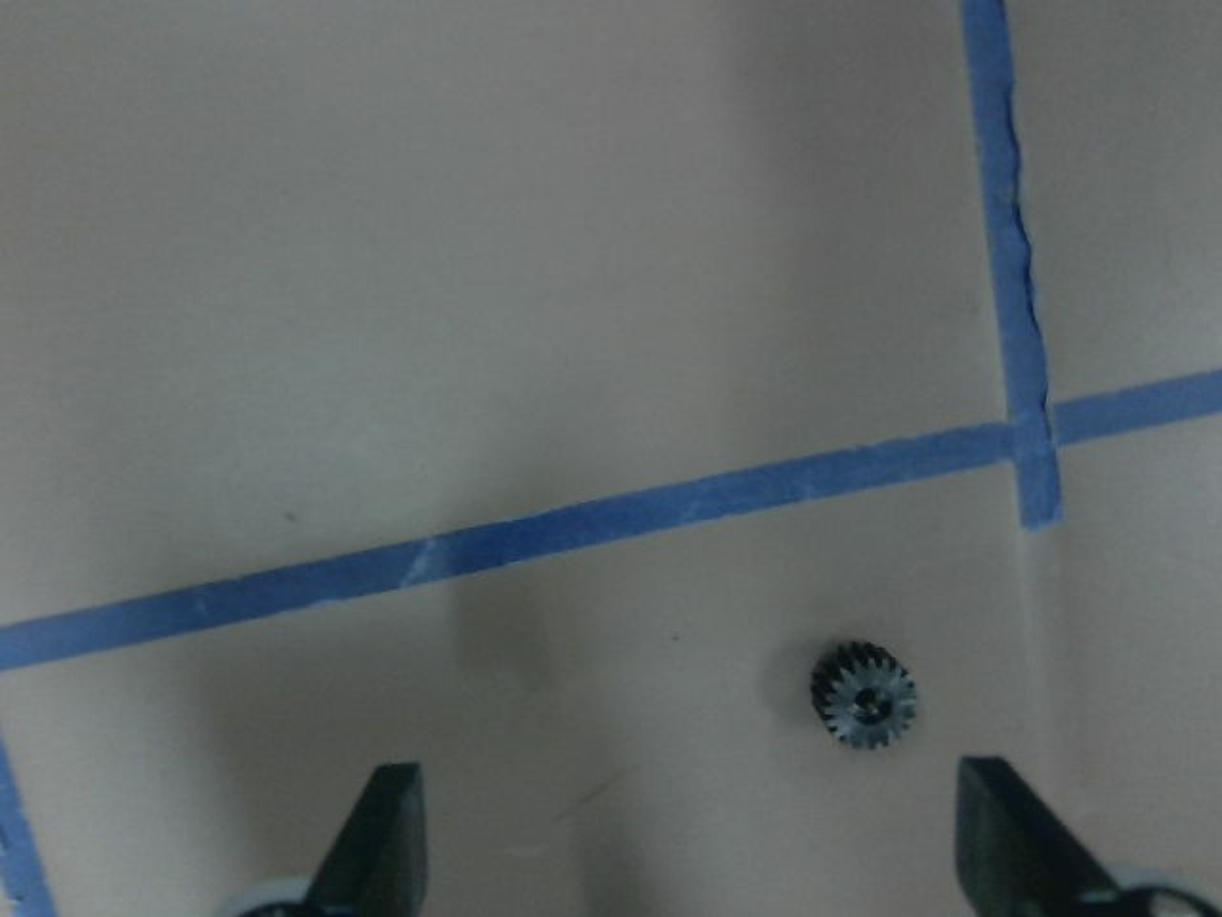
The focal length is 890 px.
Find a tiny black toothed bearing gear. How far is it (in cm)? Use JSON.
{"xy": [863, 692], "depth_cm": 19.9}
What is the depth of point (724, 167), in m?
0.186
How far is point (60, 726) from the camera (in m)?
0.194
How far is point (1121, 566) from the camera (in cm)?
20.5
